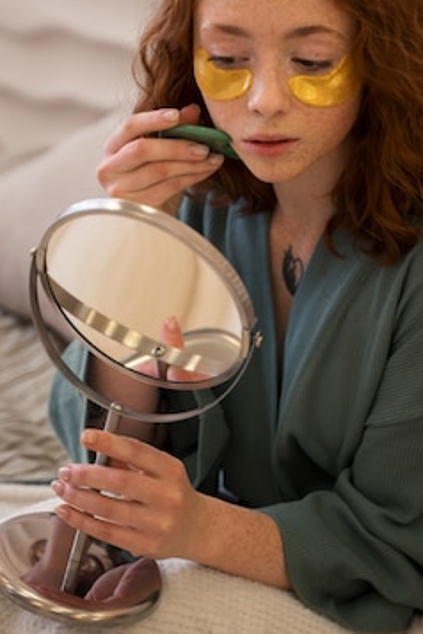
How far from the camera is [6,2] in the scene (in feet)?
8.44

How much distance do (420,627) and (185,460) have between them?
10.1 inches

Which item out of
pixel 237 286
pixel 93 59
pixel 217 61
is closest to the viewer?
pixel 237 286

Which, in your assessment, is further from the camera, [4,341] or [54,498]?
[4,341]

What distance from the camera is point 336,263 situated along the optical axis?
4.13 ft

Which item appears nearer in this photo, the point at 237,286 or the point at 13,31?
the point at 237,286

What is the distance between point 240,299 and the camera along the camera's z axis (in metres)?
0.99

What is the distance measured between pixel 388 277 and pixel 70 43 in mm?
1421

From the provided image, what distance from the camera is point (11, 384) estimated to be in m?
1.87

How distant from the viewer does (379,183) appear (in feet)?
3.94

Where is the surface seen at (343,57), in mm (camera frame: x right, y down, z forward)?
(100, -196, 1133)

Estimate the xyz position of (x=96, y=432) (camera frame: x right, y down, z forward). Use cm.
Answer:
(-8, 8, 108)

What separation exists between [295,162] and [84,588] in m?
0.36

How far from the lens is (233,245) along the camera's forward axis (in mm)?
1357

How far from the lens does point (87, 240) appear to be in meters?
1.02

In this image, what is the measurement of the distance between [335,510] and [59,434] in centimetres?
35

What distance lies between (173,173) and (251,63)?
107mm

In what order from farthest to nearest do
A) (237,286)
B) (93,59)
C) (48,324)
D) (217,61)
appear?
(93,59), (48,324), (217,61), (237,286)

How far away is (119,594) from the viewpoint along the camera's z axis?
1120 millimetres

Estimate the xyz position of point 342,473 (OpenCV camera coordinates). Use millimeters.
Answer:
(106, 127, 1238)

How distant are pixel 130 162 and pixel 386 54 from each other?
213 mm

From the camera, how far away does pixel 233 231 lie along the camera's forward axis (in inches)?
53.6

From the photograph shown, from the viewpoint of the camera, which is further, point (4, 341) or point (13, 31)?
point (13, 31)
